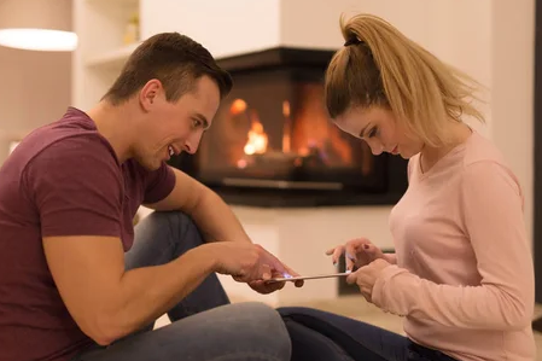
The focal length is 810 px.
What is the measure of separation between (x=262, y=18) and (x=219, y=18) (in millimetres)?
362

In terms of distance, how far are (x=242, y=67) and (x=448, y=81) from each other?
78.2 inches

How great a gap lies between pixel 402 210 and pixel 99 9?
3.70 m

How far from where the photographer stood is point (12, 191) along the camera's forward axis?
1208 mm

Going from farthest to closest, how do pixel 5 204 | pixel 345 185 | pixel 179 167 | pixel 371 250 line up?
pixel 179 167
pixel 345 185
pixel 371 250
pixel 5 204

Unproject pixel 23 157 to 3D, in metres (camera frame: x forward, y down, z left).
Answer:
(1.22, -0.03, 0.37)

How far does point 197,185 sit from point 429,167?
596 millimetres

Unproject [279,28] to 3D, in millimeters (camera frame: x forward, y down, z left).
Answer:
(2975, -555, -31)

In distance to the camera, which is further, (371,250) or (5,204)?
(371,250)

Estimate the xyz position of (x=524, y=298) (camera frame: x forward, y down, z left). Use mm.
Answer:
(1251, 181, -388)

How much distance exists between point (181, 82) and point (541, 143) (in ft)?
6.89

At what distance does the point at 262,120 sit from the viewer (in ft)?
10.8

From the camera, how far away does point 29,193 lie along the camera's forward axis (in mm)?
1192

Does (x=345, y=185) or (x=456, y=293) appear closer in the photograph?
(x=456, y=293)

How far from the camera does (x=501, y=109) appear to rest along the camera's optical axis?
307cm

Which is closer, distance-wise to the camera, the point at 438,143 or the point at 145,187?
the point at 438,143

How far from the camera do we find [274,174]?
3214 millimetres

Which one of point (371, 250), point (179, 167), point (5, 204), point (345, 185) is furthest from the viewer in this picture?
point (179, 167)

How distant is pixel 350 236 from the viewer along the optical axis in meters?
3.13

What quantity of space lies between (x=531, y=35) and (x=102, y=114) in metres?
2.22

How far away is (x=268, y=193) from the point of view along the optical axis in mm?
3160

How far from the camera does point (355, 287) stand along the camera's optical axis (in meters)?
3.25

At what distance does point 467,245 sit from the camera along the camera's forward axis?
52.5 inches
